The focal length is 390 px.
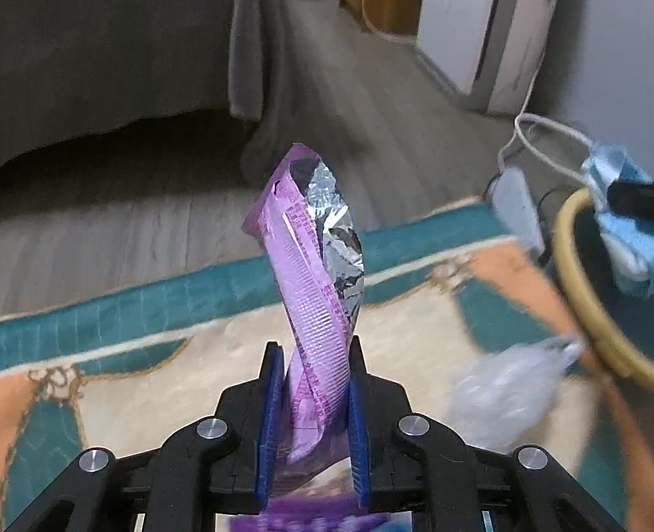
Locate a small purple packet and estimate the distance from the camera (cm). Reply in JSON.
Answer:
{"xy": [308, 527], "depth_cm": 17.8}

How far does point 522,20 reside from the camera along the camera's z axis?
0.772m

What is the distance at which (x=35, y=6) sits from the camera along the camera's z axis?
0.410 m

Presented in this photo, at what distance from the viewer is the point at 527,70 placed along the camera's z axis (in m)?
0.895

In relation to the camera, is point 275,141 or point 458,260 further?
point 275,141

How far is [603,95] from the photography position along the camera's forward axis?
2.430 feet

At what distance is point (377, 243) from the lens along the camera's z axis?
0.325 meters

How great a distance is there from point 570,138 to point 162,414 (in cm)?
112.0

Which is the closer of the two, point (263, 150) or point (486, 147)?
point (263, 150)

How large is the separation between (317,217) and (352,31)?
1.565 m

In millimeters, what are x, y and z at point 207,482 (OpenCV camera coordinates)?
(-22, 41, 63)

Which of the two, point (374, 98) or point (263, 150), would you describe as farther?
point (374, 98)

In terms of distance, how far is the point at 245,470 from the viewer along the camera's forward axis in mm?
67

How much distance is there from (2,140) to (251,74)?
0.540 meters

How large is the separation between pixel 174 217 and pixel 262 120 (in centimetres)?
23.6

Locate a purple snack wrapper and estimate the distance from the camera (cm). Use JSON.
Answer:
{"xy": [315, 294], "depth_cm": 10.2}

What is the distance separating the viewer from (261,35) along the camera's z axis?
1.784ft

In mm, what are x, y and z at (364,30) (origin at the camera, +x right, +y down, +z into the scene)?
(159, -956, 1381)

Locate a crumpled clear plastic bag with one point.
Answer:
(505, 390)

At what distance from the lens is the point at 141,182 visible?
71.9 cm
